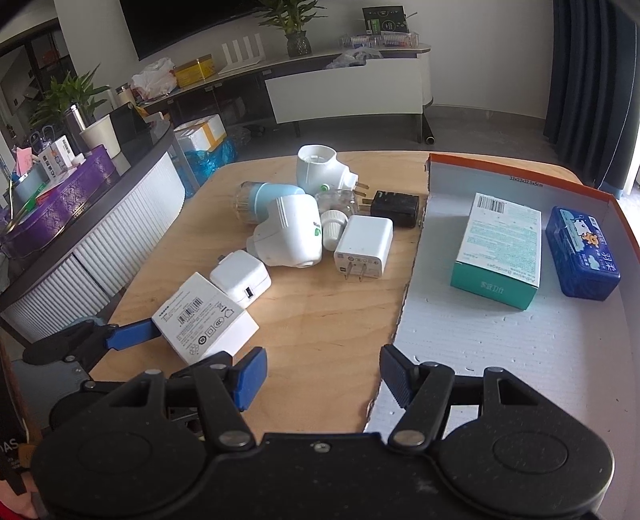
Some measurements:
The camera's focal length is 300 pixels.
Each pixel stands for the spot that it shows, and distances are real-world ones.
Operator: Measure point [323, 468] to point [327, 166], straight line. Roughly is fine.
Robot: 28 cm.
Operator: How much farther into the scene does point [107, 197] lie than the teal box at [500, 248]? Roughly is fine.
Robot: 20 cm.
